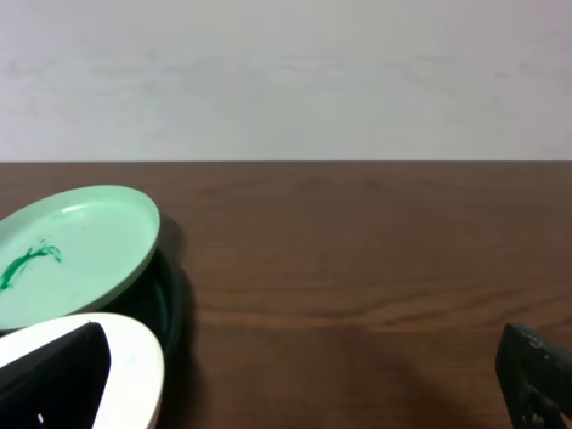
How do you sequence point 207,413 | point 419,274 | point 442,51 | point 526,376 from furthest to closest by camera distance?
point 442,51
point 419,274
point 207,413
point 526,376

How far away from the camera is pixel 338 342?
12.50 inches

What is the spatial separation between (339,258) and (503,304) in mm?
158

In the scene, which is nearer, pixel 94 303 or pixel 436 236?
pixel 94 303

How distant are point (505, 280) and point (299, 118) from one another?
359 millimetres

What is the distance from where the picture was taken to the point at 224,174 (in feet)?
1.983

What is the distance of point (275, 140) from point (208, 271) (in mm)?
281

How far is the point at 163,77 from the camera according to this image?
0.567m

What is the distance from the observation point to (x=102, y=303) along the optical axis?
1.043ft

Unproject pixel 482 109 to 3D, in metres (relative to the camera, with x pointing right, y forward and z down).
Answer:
(0.290, 0.569, -0.154)

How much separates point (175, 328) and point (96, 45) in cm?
43.1

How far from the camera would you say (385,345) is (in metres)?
0.313

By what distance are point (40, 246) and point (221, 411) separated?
26.9 centimetres

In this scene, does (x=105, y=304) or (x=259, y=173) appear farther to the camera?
(x=259, y=173)

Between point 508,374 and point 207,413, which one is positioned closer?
point 508,374

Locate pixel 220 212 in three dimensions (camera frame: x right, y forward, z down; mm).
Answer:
(-84, 508, -3)

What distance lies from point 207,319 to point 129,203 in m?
0.174

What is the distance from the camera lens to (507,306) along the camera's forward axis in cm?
34.1

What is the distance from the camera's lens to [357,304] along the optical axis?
0.353 metres

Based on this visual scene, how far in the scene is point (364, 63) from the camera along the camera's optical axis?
0.546m

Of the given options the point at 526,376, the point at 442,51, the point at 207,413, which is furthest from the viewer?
the point at 442,51

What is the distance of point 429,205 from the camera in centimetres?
50.0

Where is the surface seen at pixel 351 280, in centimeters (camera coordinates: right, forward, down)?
(6.4, 38.2, 6.4)
